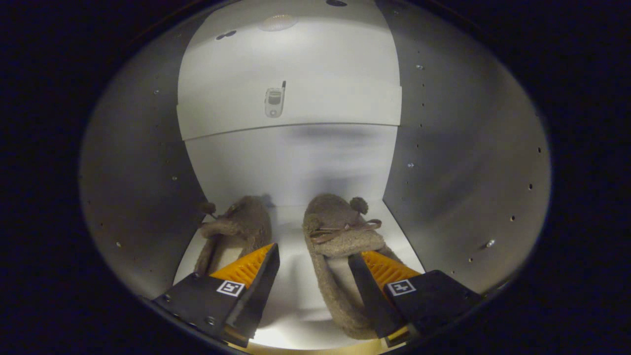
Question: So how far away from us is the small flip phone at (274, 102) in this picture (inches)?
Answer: About 7.5 inches.

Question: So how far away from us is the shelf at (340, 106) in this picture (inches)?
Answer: About 8.0 inches.

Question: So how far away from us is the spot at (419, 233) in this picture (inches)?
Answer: About 7.3 inches.

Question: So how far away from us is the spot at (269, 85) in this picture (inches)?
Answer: About 6.8 inches.

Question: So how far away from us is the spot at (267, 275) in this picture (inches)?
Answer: About 3.9 inches.

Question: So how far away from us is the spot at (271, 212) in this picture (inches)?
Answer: About 11.1 inches.

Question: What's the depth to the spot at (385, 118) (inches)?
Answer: Looks like 8.4 inches.

